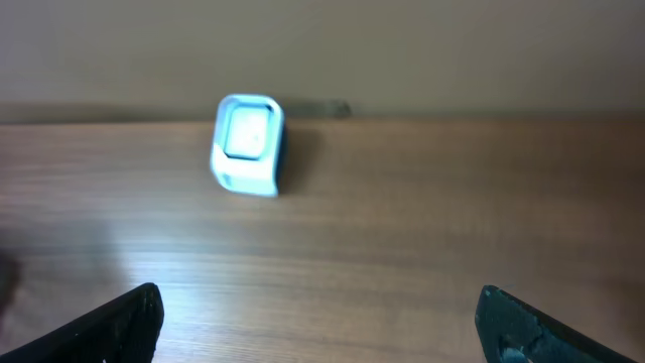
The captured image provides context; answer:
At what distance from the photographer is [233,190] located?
495mm

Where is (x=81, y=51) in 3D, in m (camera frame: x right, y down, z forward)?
(-0.348, -0.188, 0.473)

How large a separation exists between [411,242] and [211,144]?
0.35m

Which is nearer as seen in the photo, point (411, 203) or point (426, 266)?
point (426, 266)

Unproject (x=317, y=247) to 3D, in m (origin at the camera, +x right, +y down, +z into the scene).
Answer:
(-0.002, 0.091, 0.448)

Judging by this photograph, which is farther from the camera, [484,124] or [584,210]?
[484,124]

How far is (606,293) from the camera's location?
1.253 ft

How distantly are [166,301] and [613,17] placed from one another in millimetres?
634

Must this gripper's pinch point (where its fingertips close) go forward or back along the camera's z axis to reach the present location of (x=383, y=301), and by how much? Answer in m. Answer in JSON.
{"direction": "forward", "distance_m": 0.312}

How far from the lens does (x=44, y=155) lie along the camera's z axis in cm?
58.1

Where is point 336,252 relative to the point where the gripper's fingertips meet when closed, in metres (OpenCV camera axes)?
(0.023, 0.062, 0.347)

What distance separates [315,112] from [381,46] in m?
0.16

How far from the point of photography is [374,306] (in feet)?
1.33

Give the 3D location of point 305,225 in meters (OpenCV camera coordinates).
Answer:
(-0.019, 0.063, 0.465)

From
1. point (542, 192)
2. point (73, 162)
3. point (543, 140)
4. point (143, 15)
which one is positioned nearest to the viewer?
point (143, 15)

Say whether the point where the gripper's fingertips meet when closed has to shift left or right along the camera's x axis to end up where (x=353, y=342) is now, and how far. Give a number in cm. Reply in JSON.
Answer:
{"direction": "right", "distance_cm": 4.1}

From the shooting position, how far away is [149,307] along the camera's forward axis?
0.09 metres

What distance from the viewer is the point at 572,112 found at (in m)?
0.49

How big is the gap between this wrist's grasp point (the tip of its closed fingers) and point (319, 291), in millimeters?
344

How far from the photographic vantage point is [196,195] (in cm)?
50.7

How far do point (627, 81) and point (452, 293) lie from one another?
36.8cm

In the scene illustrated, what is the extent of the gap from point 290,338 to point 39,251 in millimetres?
412

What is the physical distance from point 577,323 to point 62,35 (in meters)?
0.75

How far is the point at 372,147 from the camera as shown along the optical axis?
1.673ft

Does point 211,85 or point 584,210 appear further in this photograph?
point 211,85

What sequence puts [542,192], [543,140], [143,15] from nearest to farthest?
[143,15] < [542,192] < [543,140]

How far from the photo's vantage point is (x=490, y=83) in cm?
45.4
